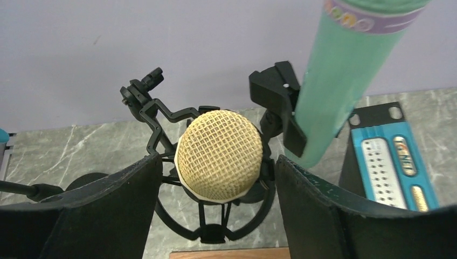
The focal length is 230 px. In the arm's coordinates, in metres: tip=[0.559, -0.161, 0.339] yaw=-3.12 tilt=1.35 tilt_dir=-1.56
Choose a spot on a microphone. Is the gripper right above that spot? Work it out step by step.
Microphone: pixel (219, 150)
Going straight down, the gripper lands at: (218, 158)
Gap right in the picture ≈ 0.000 m
Gap up in the picture ≈ -0.006 m, after correcting for the viewing angle (in raw pixels, the point is above the landing spot)
Picture right, in the arm's axes = (cos(yaw), sin(yaw)) = (cos(-3.12), sin(-3.12)) = (-1.000, -0.022)
Picture up, in the arm's axes = (-sin(yaw), cos(yaw)) = (0.022, -1.000)
Move = gap right × picture right + gap up × picture up = 0.000 × (-1.000, -0.022) + (-0.006) × (0.022, -1.000) = (0.000, 0.006) m
New position = tip + move = (0.559, -0.161) + (0.000, 0.006) = (0.559, -0.155) m
Length of the move = √(0.000² + 0.006²) = 0.006 m
Lined up (within 0.02 m)? 0.006 < 0.02, so yes
